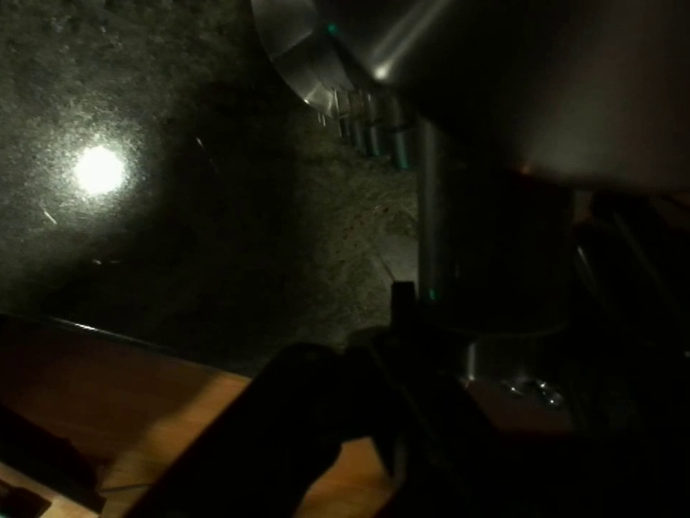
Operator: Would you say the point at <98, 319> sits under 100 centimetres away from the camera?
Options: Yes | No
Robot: Yes
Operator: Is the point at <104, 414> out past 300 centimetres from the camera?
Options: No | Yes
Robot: No
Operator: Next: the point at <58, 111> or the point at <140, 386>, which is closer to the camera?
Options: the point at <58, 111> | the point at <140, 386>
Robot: the point at <58, 111>
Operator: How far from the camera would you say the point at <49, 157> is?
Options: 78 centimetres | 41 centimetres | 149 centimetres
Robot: 41 centimetres
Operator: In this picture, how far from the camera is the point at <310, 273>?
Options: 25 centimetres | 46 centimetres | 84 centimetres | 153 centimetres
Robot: 46 centimetres
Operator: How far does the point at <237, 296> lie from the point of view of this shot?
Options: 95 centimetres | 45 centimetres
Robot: 45 centimetres
